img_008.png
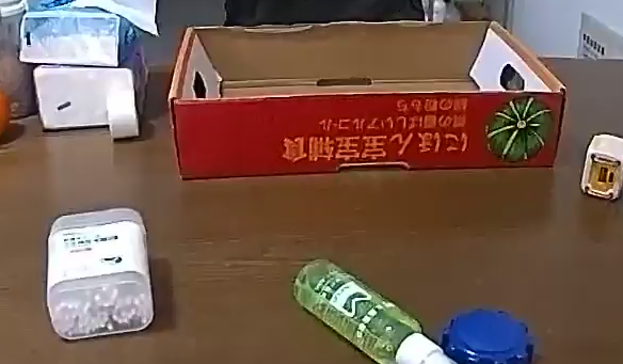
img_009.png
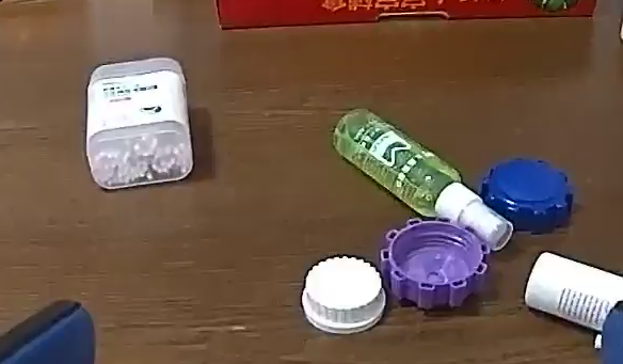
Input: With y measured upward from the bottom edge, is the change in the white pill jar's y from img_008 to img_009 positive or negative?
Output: positive
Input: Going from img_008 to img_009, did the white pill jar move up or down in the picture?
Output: up
